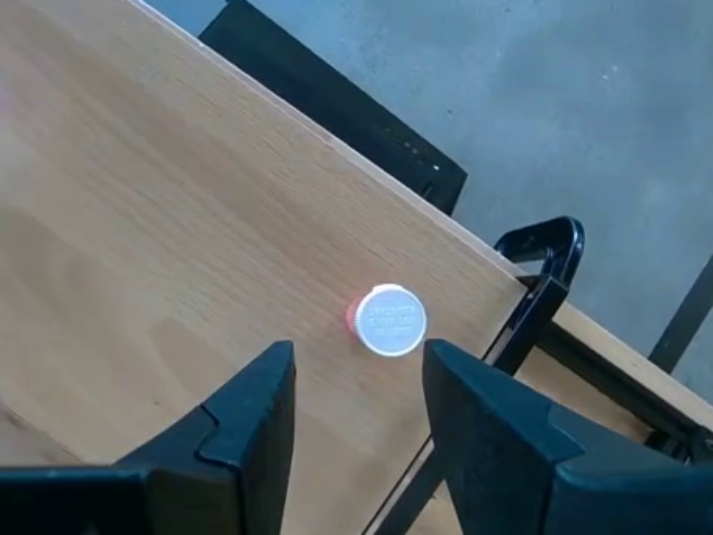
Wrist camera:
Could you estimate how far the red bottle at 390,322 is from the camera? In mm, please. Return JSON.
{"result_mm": 191}

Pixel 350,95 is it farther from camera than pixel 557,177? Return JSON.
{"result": false}

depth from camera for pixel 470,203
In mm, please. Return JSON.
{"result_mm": 1274}

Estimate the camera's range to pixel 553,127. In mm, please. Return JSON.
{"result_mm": 1323}

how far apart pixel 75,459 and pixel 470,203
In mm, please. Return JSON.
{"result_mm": 1149}

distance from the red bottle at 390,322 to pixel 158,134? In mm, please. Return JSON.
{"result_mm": 151}

